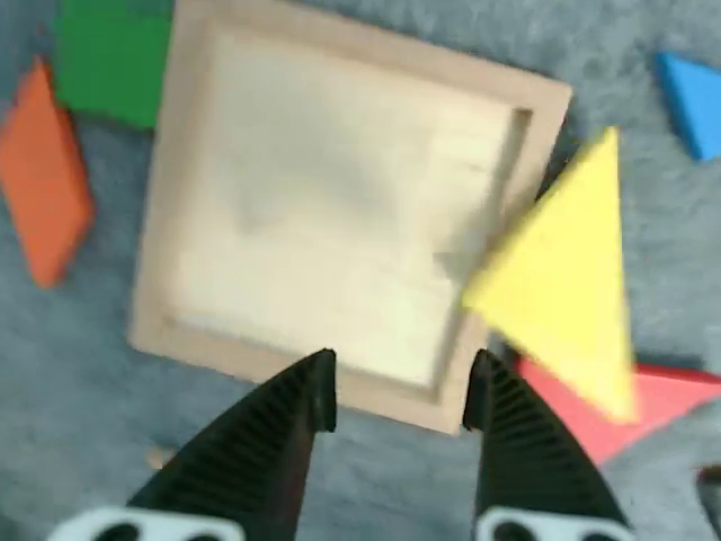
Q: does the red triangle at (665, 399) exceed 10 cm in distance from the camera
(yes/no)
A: yes
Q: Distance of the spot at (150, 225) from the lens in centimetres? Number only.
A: 17.2
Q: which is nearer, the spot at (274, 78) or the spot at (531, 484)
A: spot at (531, 484)
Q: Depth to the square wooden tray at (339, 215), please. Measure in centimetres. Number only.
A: 17.2
